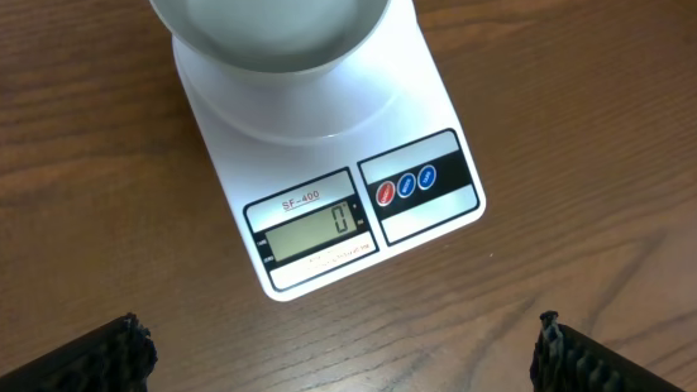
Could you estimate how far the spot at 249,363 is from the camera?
About 24.9 centimetres

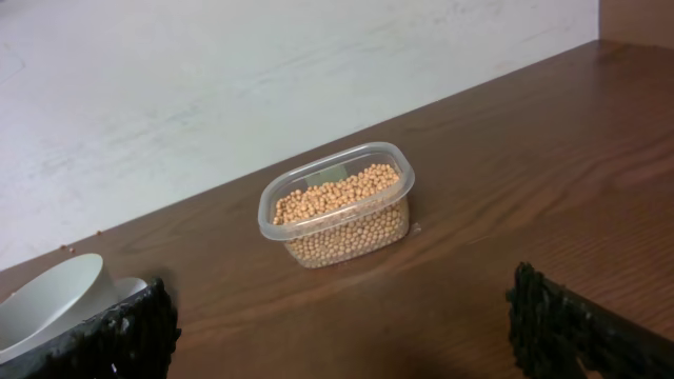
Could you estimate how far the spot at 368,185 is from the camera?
About 36.6 centimetres

